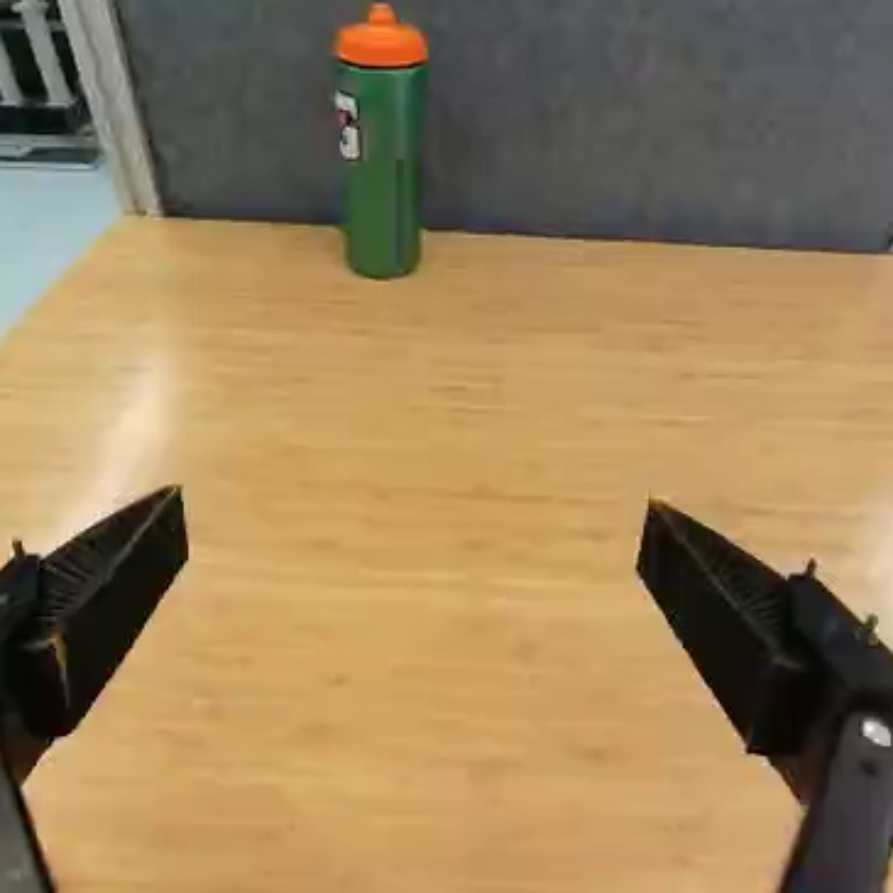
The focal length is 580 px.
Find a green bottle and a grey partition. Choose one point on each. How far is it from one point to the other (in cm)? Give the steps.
Green bottle: at (380, 172), depth ≈ 49.4 cm
Grey partition: at (634, 13), depth ≈ 52.3 cm
Gap across the image ≈ 27.5 cm
Depth gap = 52.3 - 49.4 = 2.9 cm
Distance = √(gap across the image² + depth gap²) = √(27.5² + 2.9²) = 27.7 cm
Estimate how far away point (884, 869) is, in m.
0.082
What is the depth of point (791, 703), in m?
0.113
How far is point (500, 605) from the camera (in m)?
0.316
